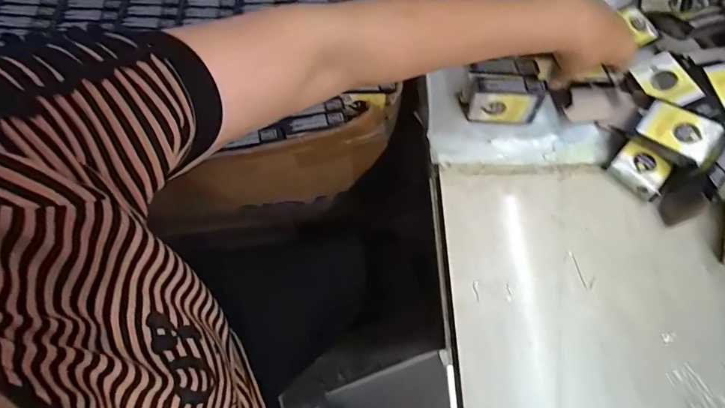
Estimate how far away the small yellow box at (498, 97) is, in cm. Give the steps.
Edges: (460, 95), (543, 99)
Real span ≈ 8.8 cm
Apparent span = √((543 − 460)² + (99 − 95)²) = 83 px
Focal length ≈ 430 px
Distance from the camera = focal length × real span ÷ apparent span = 430 × 8.8 ÷ 83 = 45.6 cm
